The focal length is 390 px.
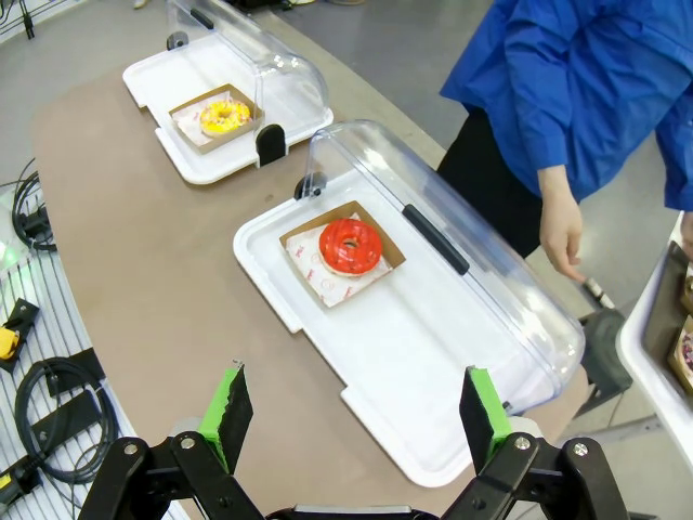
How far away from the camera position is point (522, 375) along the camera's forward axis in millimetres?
534

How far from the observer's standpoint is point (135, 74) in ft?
2.41

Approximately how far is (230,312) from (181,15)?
0.68 metres

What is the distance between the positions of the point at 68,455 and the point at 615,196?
2.97 meters

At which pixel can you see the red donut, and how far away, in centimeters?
(351, 245), 56.8 centimeters

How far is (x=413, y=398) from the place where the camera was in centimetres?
49.8

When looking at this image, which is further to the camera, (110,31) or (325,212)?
(110,31)

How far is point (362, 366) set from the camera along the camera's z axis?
20.08 inches

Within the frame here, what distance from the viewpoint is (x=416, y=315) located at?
1.828 ft

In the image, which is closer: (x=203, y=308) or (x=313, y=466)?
(x=313, y=466)

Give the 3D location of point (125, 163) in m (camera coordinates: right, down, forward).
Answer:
(-0.410, -0.195, 0.625)

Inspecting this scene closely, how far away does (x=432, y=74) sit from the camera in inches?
95.39

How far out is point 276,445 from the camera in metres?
0.46

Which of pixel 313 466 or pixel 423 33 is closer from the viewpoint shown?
pixel 313 466

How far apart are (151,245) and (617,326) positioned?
150.7cm

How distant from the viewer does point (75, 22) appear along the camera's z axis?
7.634 ft

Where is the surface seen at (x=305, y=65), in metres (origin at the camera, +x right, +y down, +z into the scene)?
(-0.068, -0.333, 0.582)

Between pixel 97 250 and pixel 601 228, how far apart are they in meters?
2.46
